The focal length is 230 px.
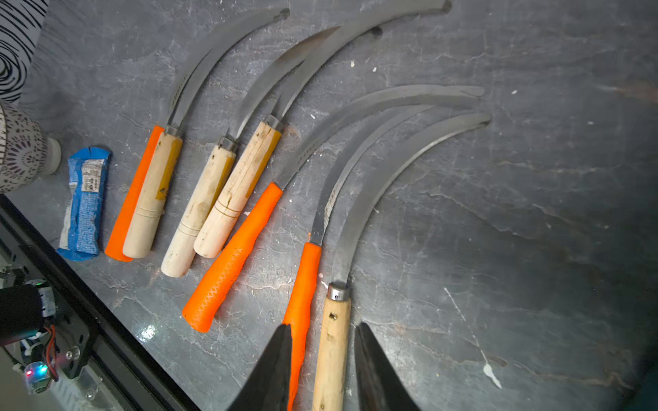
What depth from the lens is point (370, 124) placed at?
18.9cm

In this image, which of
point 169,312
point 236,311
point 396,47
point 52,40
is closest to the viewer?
point 396,47

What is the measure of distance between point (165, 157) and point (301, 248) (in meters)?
0.17

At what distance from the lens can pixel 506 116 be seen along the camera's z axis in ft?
0.53

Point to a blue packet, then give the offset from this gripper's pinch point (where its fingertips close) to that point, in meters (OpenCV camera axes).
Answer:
(85, 202), offset (-0.288, -0.054, 0.182)

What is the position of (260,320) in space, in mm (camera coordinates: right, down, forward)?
(-58, 99, 214)

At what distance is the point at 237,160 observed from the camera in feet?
0.75

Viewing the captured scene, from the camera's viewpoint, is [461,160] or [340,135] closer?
[461,160]

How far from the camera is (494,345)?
0.513ft

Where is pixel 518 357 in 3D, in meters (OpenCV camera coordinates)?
(0.129, 0.094, 0.152)

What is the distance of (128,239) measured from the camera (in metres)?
0.24

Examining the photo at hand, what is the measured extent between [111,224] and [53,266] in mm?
124

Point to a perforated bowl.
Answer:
(20, 149)

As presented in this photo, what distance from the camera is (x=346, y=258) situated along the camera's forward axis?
0.617 ft

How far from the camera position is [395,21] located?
0.19m

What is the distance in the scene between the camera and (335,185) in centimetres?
19.5

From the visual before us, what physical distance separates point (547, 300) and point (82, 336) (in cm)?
46.5

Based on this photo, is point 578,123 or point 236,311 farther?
point 236,311
